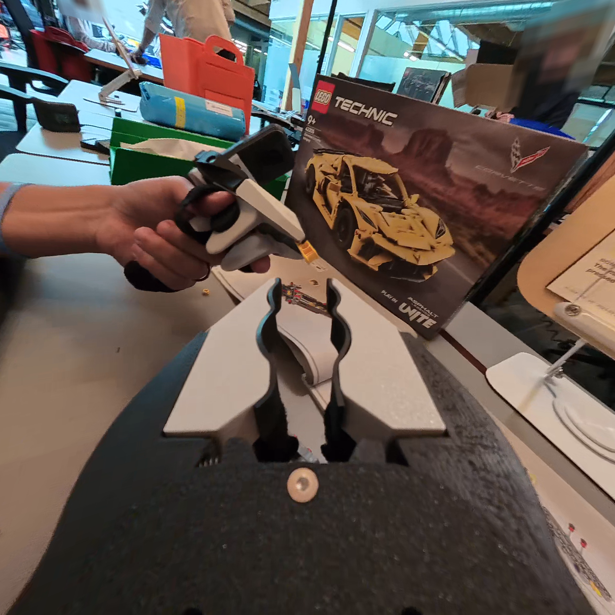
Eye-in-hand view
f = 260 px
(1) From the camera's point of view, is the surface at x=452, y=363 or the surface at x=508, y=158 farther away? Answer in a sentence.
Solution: It would be the surface at x=452, y=363.
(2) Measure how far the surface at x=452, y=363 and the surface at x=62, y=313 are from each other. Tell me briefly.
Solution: roughly 464 millimeters
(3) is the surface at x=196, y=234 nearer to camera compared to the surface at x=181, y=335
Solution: Yes
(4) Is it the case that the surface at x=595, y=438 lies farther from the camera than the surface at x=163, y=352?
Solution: Yes
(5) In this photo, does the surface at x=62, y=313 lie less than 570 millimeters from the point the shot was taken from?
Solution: Yes
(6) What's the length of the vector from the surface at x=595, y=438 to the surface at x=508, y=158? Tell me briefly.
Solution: Somewhere around 342 millimeters.
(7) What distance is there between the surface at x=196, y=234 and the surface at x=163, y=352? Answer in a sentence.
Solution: The distance is about 122 millimeters.
